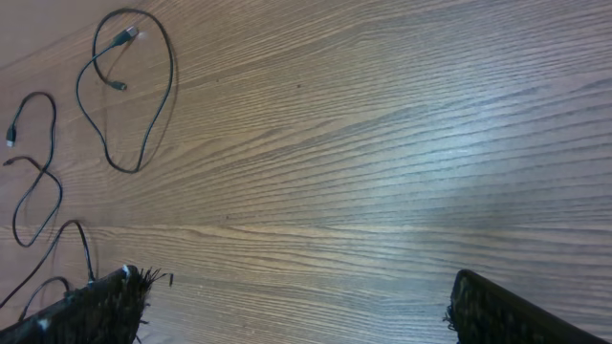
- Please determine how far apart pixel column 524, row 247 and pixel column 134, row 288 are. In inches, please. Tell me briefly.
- Looks like 12.0 inches.
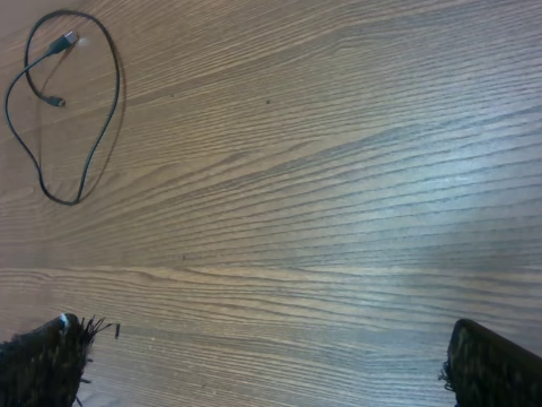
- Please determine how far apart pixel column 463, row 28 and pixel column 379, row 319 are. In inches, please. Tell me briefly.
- Looks like 9.9 inches.
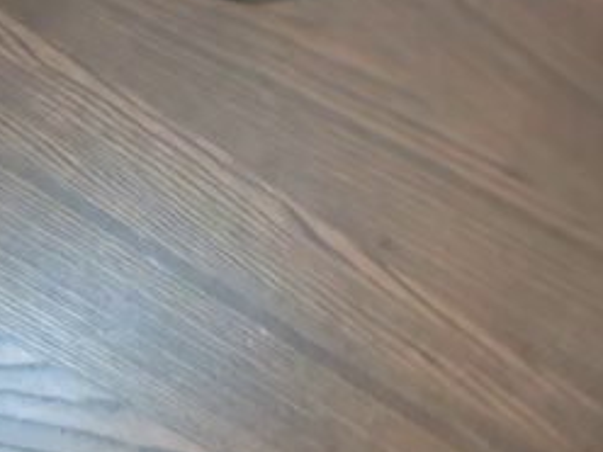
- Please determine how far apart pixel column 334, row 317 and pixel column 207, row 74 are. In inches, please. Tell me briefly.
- Looks like 6.7 inches.
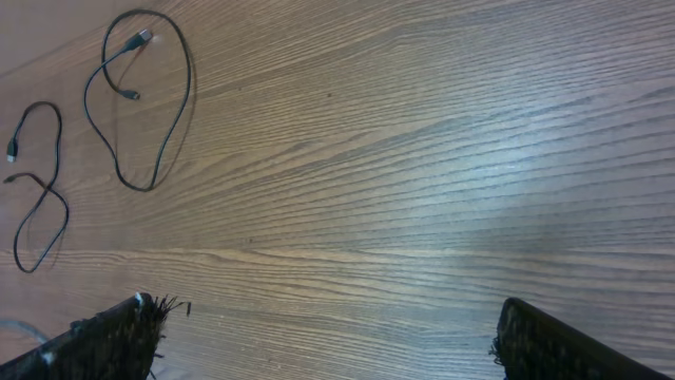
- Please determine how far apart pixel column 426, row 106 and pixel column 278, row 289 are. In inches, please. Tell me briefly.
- Looks like 10.1 inches.
